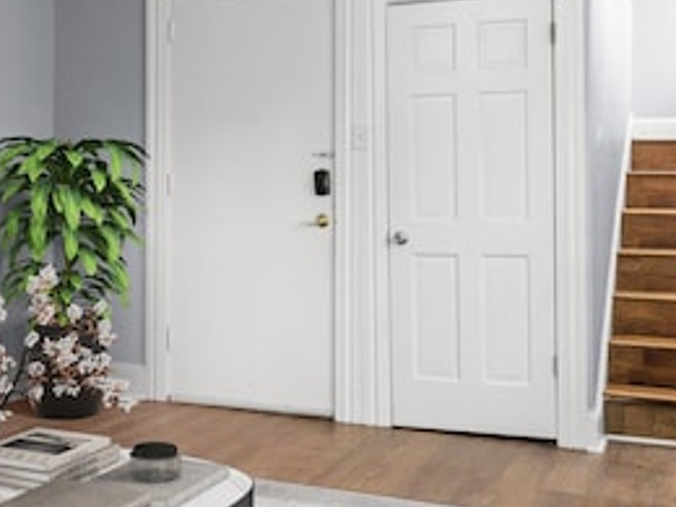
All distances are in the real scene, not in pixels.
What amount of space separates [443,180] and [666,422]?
1.46m

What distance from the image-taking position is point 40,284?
10.2 ft

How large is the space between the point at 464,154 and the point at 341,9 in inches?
36.1

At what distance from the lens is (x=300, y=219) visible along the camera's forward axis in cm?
569

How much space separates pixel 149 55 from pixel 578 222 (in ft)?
7.51

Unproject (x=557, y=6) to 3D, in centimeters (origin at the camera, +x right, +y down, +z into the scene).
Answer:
(97, -111, 522)

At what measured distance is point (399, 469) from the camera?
4803 millimetres

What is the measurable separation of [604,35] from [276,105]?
5.66 ft

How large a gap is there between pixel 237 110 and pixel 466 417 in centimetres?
186

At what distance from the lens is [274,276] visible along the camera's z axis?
18.9 feet

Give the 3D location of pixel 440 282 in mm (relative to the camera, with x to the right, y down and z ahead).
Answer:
(471, 130, 5481)

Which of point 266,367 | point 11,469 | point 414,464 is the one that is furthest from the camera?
point 266,367

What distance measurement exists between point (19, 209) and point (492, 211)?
89.8 inches

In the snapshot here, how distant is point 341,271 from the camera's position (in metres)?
5.59

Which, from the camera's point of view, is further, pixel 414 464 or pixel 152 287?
pixel 152 287

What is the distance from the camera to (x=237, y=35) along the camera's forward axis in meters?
5.70

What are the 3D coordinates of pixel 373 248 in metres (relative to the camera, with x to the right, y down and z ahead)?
(0.16, -0.03, 5.55)

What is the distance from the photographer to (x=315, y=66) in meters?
5.59

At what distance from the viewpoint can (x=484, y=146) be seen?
5.36 meters

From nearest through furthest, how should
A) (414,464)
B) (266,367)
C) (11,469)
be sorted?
1. (11,469)
2. (414,464)
3. (266,367)

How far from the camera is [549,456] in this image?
5130 mm

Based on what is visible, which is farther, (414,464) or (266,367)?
(266,367)

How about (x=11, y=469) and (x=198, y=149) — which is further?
(x=198, y=149)
